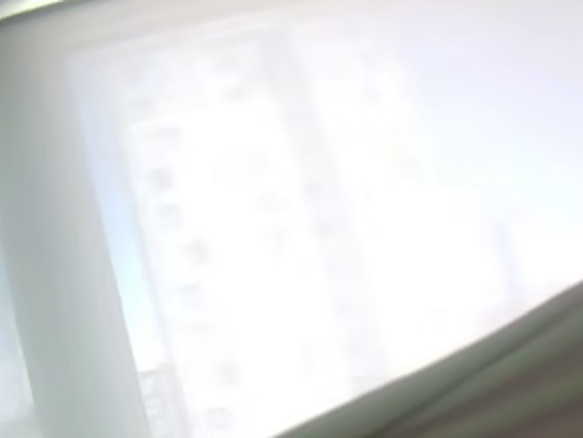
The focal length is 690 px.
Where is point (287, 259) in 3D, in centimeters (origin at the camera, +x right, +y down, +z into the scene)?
(-0.5, 5.1, 87.1)

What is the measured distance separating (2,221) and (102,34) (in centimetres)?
29.9

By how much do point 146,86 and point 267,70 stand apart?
0.539 ft

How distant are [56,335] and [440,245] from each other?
0.511m

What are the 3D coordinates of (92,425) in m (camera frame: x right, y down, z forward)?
(-0.249, 0.259, 0.813)

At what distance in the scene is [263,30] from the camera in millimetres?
933

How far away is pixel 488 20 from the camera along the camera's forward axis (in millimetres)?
956

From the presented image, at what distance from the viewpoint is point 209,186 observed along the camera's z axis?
0.885 meters

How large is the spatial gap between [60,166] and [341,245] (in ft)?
1.257

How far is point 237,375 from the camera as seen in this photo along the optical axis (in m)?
0.838

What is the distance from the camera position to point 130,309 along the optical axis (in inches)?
33.31

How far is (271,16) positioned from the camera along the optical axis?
3.079ft

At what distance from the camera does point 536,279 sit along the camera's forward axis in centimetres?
88.4

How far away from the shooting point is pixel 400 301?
34.18 inches

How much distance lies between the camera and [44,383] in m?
0.820

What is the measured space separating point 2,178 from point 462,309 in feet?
2.082

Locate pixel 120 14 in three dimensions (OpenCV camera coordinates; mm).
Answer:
(-229, -297, 930)

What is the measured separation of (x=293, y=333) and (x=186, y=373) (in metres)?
0.144
